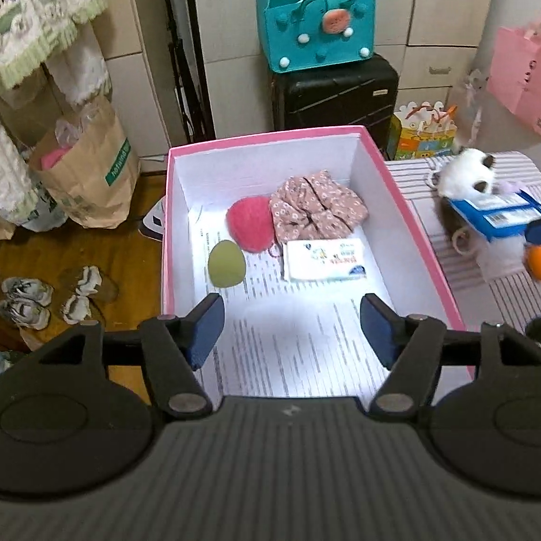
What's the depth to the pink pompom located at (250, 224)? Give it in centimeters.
37cm.
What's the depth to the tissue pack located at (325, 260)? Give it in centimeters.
36cm.
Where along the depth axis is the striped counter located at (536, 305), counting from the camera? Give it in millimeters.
342mm.
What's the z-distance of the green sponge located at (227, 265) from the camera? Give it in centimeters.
34cm.
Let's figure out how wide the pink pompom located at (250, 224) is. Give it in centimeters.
5cm.
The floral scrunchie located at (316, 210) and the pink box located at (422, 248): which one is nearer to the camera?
The pink box.
